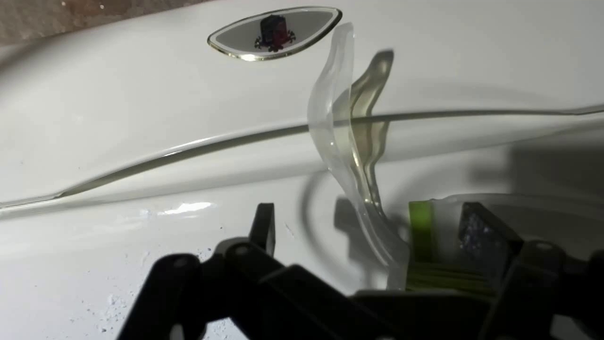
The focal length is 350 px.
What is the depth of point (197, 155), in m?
0.25
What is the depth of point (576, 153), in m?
0.20
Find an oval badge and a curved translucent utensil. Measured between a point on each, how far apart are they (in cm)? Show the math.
Oval badge: pixel (275, 33), depth ≈ 24.0 cm
Curved translucent utensil: pixel (332, 89), depth ≈ 22.5 cm
Gap in the image plane ≈ 5.7 cm
Depth gap = 24.0 - 22.5 = 1.5 cm
Distance = √(gap in the image plane² + depth gap²) = √(5.7² + 1.5²) = 5.9 cm
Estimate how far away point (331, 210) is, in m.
0.22
